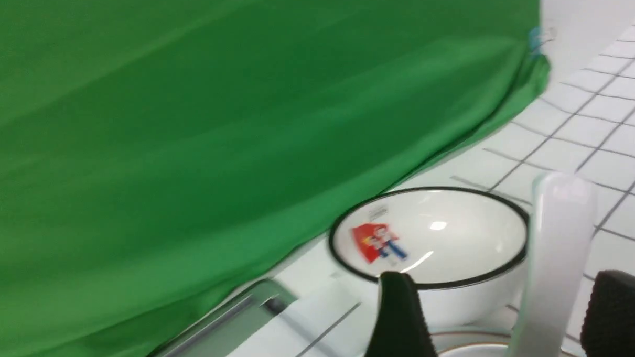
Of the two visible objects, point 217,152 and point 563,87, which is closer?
point 217,152

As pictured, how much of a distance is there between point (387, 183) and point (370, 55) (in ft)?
0.34

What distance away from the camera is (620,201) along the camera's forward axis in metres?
0.33

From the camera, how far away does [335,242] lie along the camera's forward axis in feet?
0.87

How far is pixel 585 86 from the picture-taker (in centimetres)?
46.8

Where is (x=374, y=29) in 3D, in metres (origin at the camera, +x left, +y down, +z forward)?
(-0.039, -0.102, 0.326)

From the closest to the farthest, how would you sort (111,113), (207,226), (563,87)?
1. (111,113)
2. (207,226)
3. (563,87)

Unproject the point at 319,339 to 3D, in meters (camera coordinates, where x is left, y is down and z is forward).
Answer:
(-0.001, 0.094, 0.276)

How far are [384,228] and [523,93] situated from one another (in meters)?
0.26

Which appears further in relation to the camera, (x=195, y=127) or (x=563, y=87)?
(x=563, y=87)

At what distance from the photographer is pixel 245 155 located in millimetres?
293

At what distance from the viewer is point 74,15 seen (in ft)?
0.69

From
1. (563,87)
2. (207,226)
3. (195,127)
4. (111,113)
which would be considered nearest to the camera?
(111,113)

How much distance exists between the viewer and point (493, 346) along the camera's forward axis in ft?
0.66

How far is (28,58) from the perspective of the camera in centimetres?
20.7

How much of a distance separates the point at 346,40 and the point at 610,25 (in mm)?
442

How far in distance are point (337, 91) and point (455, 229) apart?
0.12 metres

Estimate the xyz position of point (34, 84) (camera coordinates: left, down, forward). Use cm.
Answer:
(12.5, -4.2, 21.1)

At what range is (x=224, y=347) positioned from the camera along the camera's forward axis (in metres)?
0.28

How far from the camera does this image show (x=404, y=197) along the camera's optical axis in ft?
1.03

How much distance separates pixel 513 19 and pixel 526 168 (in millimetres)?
154

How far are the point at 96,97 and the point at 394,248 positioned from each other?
18.9cm

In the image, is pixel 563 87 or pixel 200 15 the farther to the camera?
pixel 563 87
